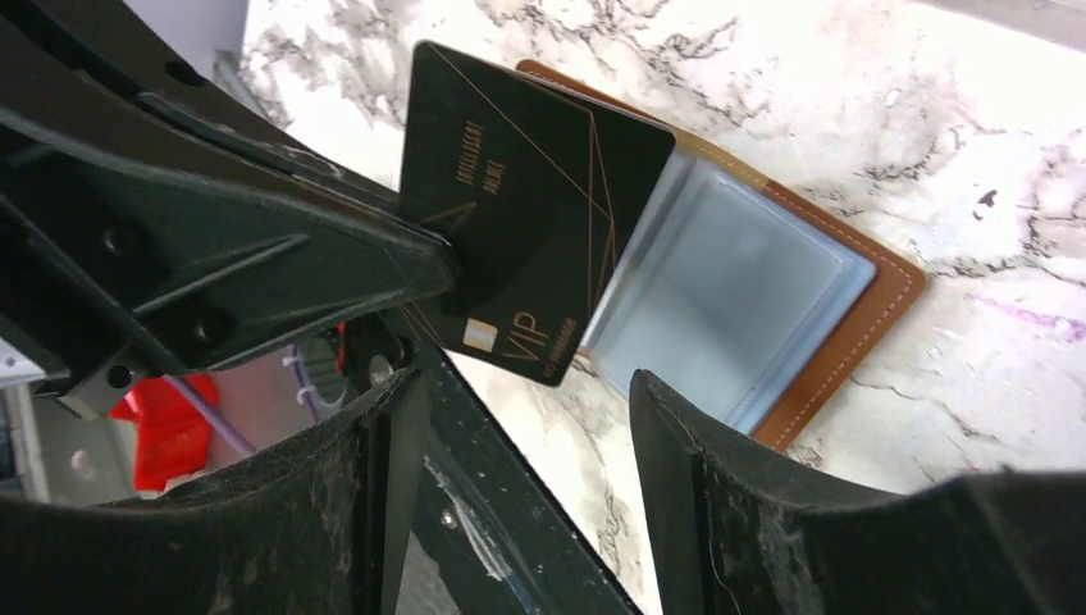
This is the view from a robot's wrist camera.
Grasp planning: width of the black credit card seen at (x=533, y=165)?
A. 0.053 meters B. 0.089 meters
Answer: A. 0.053 meters
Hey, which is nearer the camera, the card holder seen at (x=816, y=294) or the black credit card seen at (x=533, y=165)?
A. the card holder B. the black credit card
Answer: B. the black credit card
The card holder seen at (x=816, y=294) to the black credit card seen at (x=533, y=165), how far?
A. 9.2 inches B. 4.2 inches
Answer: B. 4.2 inches
